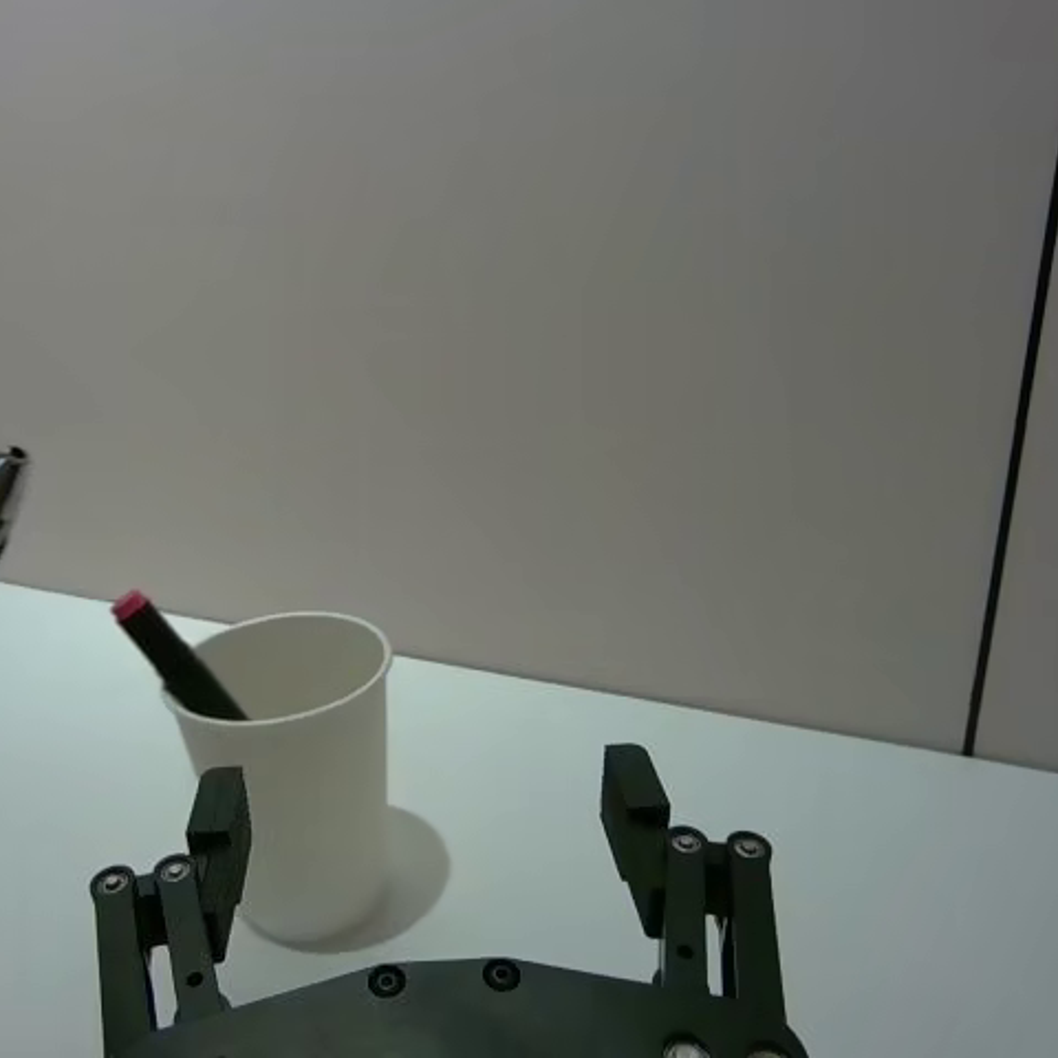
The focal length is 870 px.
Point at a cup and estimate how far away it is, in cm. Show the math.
Position in the image: (305, 673)
Endpoints: (271, 935), (280, 615)
Size in the image = √((280 − 271)² + (935 − 615)²) = 320 px
Actual size ≈ 12.9 cm
Depth = focal length × actual size / size in the image = 870 × 12.9 / 320 = 35.1 cm
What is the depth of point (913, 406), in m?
0.383
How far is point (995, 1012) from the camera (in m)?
0.302
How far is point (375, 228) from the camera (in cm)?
47.5
